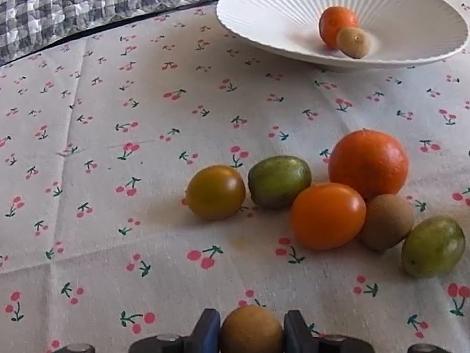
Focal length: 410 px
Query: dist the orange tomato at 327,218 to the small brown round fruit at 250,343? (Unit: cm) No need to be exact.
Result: 8 cm.
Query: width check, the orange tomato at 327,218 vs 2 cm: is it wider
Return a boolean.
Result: True
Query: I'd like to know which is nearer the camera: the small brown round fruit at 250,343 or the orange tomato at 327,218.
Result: The small brown round fruit.
